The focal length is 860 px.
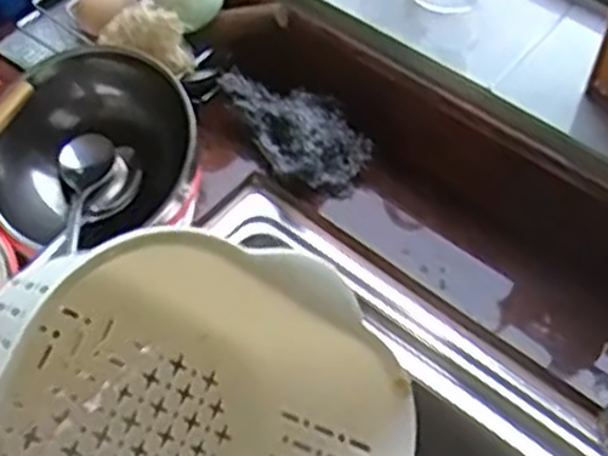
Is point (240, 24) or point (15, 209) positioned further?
point (240, 24)

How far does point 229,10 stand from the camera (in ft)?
2.091

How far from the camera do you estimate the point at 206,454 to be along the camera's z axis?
1.550 ft

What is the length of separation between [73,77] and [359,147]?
0.205 meters

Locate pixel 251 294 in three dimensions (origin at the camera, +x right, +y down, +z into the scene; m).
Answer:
(-0.028, 0.035, 0.456)

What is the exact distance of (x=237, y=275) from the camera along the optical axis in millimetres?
447

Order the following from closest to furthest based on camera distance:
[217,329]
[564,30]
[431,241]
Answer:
1. [217,329]
2. [564,30]
3. [431,241]

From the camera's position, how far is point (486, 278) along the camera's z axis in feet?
2.748

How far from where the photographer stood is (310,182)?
2.005 feet

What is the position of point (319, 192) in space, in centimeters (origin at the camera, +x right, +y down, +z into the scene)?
(1.1, -2.6, 62.1)

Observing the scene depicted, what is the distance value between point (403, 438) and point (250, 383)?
95 millimetres

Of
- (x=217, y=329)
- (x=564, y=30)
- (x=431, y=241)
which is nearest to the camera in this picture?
(x=217, y=329)

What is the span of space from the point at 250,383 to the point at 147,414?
0.209 feet

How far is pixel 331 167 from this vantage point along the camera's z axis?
620 mm

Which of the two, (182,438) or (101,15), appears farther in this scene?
(101,15)

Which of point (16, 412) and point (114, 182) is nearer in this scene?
point (16, 412)

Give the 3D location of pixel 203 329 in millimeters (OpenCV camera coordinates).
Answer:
(-53, 53, 454)

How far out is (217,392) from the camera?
0.473m

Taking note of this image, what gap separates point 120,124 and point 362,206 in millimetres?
329

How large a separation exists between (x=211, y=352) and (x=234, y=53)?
278 millimetres

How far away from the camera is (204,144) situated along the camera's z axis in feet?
2.155

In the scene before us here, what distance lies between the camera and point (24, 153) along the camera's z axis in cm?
53.5

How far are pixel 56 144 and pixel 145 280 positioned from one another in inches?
6.82
